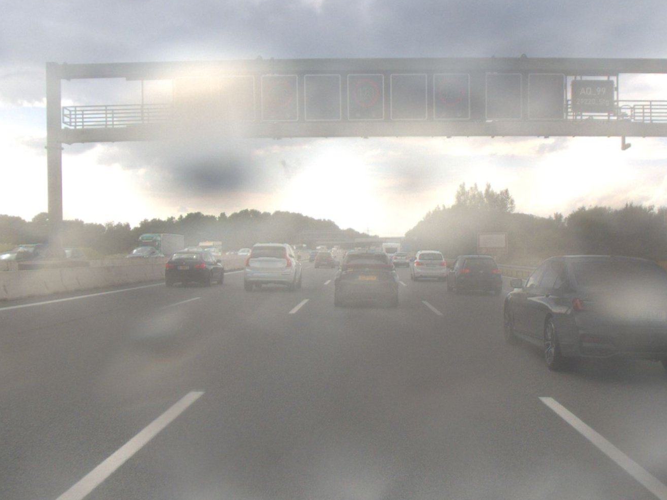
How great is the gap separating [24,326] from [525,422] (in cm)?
1222

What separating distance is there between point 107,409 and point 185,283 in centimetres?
2417

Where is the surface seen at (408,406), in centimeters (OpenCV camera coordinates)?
(76, 151, 836)

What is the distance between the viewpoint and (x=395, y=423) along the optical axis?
7.55 metres

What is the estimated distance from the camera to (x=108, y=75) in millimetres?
33830

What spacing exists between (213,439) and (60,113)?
29603 millimetres

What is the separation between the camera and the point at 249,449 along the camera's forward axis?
656cm

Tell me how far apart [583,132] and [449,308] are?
1349cm

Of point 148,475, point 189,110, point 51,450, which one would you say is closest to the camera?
point 148,475

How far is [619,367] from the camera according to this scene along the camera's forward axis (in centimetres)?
914

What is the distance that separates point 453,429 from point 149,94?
93.2ft

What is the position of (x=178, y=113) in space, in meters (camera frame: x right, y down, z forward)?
(-6.27, -5.28, 33.57)

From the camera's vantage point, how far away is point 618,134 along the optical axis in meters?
33.2

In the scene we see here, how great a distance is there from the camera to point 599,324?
923 centimetres

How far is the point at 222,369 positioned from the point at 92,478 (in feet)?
17.2

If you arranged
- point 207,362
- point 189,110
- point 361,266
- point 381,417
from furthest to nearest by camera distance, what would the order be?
point 189,110 → point 361,266 → point 207,362 → point 381,417

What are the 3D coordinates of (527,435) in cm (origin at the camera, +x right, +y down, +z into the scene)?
(168, 153, 706)

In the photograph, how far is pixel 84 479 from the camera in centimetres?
583

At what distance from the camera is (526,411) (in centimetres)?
824

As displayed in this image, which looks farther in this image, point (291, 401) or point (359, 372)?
point (359, 372)

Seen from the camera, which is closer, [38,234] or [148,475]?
[148,475]

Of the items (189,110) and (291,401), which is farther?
(189,110)

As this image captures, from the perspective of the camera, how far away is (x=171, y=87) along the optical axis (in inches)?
1323
